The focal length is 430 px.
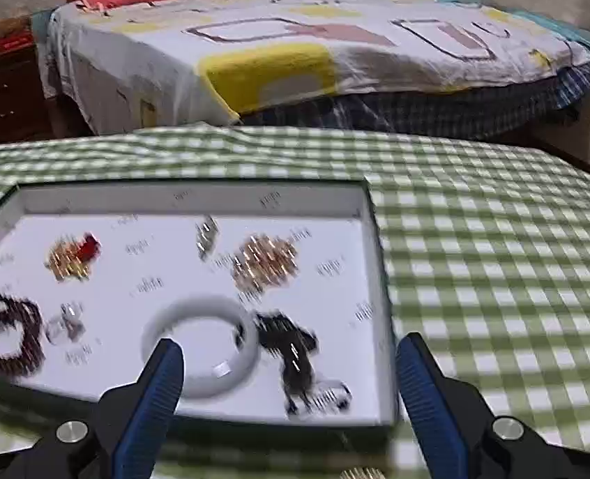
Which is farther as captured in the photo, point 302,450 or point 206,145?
point 206,145

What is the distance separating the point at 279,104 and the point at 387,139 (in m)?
0.178

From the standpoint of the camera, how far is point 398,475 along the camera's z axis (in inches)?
7.03

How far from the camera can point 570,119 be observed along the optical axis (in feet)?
4.308

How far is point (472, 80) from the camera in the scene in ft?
2.747

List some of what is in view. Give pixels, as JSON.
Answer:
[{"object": "white bangle", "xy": [202, 341]}, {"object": "black bead string", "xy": [293, 341]}]

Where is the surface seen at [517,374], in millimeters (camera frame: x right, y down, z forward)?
(133, 81, 222)

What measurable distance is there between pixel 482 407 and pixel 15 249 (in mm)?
373

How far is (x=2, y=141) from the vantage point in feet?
5.879

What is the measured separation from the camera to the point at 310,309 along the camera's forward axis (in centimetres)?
26.8

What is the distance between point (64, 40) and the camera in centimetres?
153.1

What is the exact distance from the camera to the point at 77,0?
1.804 m

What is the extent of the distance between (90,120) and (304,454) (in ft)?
4.795

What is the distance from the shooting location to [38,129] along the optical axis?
189.6 centimetres

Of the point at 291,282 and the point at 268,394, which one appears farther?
the point at 291,282

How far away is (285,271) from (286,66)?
402mm

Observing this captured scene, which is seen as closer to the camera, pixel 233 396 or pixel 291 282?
pixel 233 396

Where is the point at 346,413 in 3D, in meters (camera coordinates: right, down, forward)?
(0.027, 0.090, 0.206)
